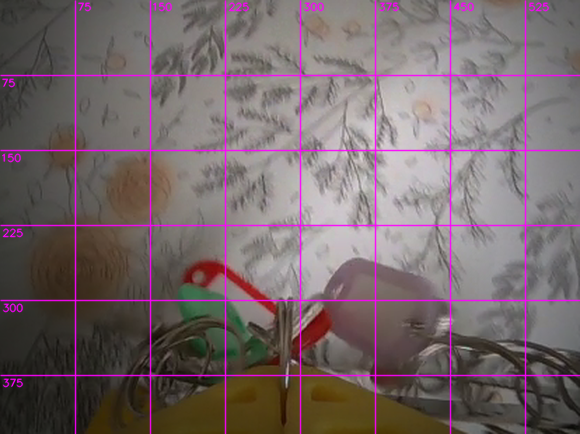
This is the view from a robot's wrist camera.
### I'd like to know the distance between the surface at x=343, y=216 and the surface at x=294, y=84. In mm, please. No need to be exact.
approximately 69 millimetres

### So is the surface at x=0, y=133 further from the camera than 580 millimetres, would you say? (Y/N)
N

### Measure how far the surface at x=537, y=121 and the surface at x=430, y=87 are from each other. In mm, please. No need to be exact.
approximately 55 millimetres

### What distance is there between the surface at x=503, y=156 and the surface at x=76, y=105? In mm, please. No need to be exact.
approximately 203 millimetres

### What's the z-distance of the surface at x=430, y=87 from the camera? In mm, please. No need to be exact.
approximately 270 millimetres

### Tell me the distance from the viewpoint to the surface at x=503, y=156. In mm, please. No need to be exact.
approximately 264 millimetres

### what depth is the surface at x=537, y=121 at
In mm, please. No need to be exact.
approximately 271 millimetres

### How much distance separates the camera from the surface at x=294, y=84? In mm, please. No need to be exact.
approximately 262 millimetres

